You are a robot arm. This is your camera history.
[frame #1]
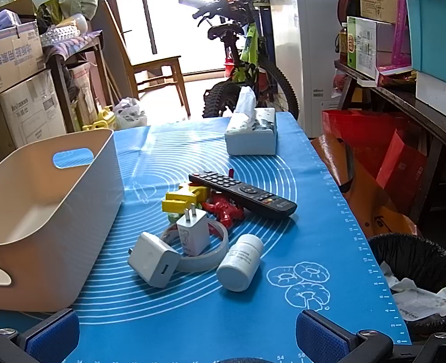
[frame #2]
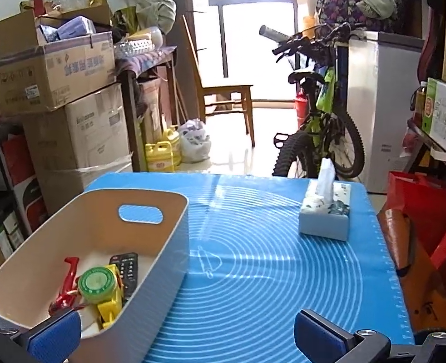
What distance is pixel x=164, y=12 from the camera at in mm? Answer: 1893
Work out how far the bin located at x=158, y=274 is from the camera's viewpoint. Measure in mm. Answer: 378
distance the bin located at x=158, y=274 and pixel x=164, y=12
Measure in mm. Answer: 1922
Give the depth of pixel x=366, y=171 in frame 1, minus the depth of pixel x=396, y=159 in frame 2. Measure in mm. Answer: -660
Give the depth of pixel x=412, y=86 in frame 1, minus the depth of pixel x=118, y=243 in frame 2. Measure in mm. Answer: 384
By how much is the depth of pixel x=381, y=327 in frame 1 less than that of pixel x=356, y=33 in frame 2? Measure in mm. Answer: 1347
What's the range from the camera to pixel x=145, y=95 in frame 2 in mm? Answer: 1765
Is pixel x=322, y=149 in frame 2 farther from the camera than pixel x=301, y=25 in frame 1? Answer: No
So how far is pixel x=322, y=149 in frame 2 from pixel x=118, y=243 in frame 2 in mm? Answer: 834
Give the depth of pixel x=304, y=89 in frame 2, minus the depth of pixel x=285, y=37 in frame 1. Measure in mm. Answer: -697
